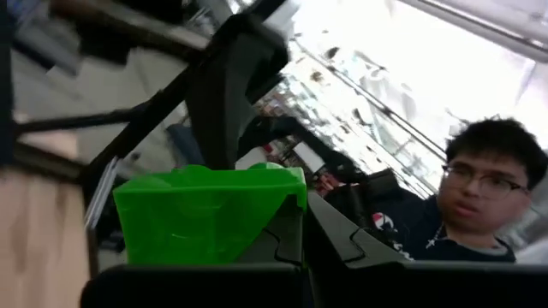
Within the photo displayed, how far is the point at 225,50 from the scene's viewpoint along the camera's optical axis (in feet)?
0.48

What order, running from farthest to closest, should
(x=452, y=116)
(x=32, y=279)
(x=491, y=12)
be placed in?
(x=452, y=116), (x=491, y=12), (x=32, y=279)

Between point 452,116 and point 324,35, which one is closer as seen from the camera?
point 452,116

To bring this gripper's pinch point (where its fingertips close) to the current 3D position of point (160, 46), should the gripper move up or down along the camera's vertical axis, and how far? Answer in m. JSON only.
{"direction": "up", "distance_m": 0.078}

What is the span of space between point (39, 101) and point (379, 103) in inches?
158.24

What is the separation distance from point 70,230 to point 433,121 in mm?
4156

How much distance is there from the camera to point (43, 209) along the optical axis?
513 mm

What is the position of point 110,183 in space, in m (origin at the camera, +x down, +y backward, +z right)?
(0.060, -0.611, -0.369)

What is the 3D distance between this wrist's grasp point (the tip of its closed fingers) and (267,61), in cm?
9.7

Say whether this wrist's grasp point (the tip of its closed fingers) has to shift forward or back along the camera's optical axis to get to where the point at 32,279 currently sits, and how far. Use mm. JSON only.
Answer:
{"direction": "forward", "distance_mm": 309}

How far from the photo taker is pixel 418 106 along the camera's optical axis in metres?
3.87

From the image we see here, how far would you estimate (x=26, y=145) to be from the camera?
55.8 centimetres

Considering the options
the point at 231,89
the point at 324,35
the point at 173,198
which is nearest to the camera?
the point at 173,198

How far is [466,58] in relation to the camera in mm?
3016

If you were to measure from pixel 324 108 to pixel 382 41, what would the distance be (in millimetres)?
1303

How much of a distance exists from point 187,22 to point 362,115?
14.851ft

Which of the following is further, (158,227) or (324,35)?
(324,35)

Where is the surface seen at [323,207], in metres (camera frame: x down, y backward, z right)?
(0.017, -0.091, 0.015)

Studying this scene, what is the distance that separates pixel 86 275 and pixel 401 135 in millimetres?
4314

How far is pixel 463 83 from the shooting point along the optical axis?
313.6cm

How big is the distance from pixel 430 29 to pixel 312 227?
3911 millimetres

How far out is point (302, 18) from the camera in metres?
4.64

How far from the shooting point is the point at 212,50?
0.16 meters

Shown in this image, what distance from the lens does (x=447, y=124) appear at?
3.60 metres

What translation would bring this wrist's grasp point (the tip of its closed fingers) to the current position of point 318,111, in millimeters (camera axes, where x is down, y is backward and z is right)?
(-778, -4574, 694)

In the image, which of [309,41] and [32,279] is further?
[309,41]

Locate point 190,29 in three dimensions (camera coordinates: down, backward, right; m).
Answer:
(-0.071, -0.155, -0.048)
